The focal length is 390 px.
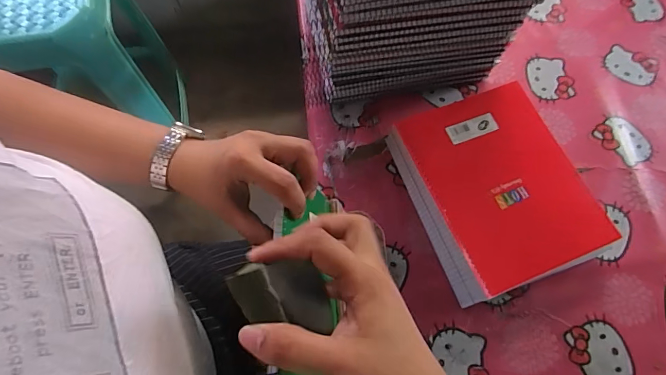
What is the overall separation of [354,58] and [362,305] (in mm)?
366

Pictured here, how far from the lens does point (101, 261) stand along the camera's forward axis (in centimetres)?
23.2

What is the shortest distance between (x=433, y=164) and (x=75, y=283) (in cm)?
41.5

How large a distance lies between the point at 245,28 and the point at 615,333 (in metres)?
1.271

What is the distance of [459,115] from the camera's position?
21.04 inches

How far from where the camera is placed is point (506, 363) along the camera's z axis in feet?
1.509

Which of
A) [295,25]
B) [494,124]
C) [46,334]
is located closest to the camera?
[46,334]

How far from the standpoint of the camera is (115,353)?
212 millimetres

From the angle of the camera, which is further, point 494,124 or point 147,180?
point 494,124

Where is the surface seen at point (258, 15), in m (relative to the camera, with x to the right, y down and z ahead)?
(-0.249, -0.572, 1.286)

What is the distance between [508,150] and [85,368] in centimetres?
50.6

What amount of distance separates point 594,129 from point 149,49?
1205 mm

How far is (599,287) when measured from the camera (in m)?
0.499

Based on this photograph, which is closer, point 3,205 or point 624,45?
point 3,205

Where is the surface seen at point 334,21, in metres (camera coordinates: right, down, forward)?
(0.001, -0.189, 0.441)

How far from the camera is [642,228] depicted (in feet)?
1.733

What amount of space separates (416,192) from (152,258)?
346 mm

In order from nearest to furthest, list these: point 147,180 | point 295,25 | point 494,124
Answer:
point 147,180
point 494,124
point 295,25

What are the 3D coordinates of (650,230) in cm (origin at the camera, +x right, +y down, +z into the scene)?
(43.3, 5.9, 52.7)

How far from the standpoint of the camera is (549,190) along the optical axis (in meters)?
0.496

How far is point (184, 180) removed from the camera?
32.7 cm

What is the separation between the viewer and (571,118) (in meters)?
0.586

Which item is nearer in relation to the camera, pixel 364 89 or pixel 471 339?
pixel 471 339
